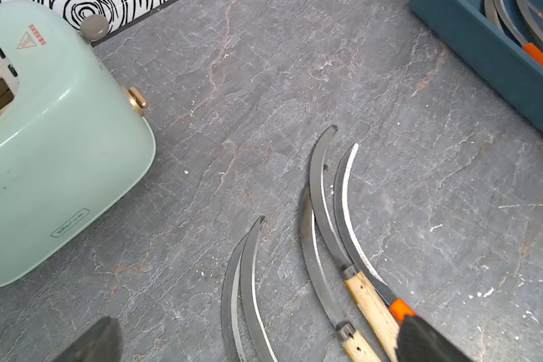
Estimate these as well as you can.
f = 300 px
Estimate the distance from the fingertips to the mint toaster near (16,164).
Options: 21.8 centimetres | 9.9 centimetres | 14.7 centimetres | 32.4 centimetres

21.8 centimetres

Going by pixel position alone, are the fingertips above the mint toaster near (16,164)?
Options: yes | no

no

